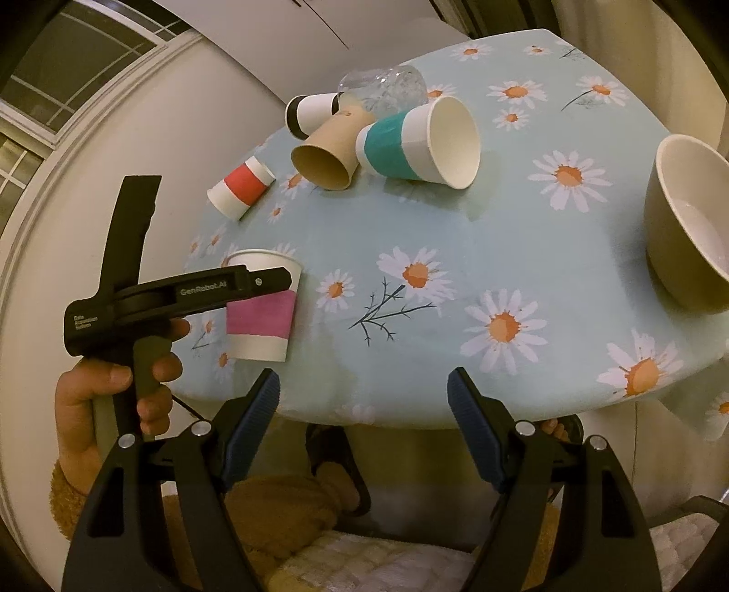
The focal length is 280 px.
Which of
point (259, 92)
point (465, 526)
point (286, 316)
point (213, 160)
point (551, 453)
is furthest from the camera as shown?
point (259, 92)

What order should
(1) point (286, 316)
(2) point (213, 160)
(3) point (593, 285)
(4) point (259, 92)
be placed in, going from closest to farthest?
1. (3) point (593, 285)
2. (1) point (286, 316)
3. (2) point (213, 160)
4. (4) point (259, 92)

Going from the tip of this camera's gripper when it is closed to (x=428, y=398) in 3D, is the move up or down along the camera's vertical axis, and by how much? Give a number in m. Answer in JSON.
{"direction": "down", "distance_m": 0.025}

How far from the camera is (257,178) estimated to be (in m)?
0.36

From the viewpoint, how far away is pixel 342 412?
20.2cm

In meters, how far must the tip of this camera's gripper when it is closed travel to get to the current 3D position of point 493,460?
0.07

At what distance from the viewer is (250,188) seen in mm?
362

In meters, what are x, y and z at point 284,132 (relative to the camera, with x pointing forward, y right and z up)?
(0.454, -0.148, 0.329)

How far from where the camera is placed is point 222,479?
0.197 ft

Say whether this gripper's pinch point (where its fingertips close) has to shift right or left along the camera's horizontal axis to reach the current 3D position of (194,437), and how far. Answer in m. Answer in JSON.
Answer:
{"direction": "left", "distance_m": 0.053}

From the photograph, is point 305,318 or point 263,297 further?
point 305,318

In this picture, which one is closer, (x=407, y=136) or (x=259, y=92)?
(x=407, y=136)

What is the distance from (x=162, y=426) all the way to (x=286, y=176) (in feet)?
1.18

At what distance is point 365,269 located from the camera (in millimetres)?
233

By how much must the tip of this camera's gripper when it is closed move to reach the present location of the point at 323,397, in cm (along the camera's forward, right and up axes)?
(8.6, -3.1, -4.0)

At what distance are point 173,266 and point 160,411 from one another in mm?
795

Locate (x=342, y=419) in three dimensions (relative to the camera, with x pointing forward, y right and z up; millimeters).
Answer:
(204, -14, -90)

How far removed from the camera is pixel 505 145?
193 mm

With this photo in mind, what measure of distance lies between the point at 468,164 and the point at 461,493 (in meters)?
0.59

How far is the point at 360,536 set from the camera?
39.1cm

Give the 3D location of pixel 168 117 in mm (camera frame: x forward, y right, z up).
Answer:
(711, -750, 721)

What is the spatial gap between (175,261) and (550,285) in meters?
0.95

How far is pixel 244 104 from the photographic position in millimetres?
1065

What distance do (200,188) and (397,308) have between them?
1.01m

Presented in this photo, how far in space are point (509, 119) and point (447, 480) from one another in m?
0.62

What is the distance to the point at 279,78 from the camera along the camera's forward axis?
3.666 ft
